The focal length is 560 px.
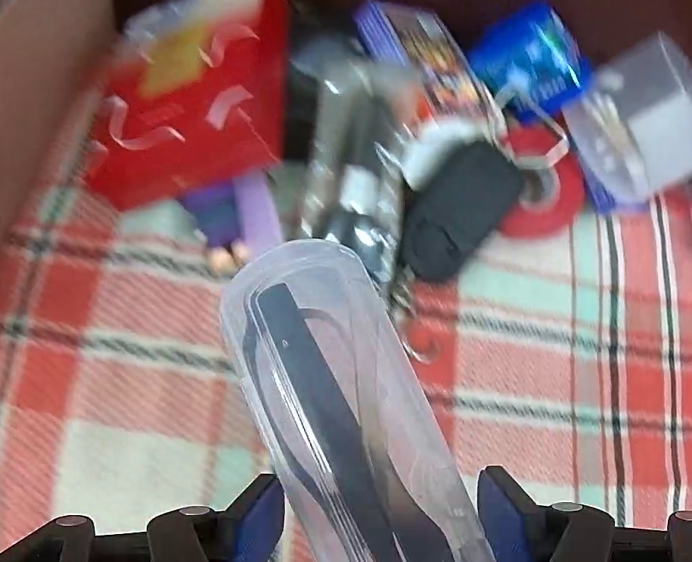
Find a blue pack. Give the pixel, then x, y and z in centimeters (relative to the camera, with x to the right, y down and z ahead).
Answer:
(533,52), at (10.8, -13.8, 30.4)

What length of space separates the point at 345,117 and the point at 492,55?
106mm

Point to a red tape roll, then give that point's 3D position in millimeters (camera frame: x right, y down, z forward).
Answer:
(544, 196), at (126, -56, 343)

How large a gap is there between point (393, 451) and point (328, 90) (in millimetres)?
228

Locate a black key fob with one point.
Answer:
(457,211)

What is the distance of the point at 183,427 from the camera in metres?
0.264

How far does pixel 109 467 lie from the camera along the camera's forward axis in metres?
0.247

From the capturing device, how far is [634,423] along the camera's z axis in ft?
1.039

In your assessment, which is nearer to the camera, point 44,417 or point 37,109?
point 44,417

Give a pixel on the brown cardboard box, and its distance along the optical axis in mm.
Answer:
(0,139), 248 mm

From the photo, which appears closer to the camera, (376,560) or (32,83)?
(376,560)

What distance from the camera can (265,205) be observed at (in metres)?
0.309

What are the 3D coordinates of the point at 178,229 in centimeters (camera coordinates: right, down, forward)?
(-9.3, -3.0, 30.6)

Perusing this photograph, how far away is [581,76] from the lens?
311 mm

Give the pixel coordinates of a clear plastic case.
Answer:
[348, 413]

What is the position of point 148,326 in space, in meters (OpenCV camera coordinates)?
(-0.103, 0.022, 0.281)

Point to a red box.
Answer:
(197, 94)

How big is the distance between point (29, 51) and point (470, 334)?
29.5cm

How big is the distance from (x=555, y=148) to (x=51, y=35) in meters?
0.305

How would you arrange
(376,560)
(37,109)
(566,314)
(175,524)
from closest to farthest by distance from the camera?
(175,524), (376,560), (37,109), (566,314)

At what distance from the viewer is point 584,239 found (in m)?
0.364

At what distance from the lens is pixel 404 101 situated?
0.292m

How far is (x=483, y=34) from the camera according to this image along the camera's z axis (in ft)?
1.162
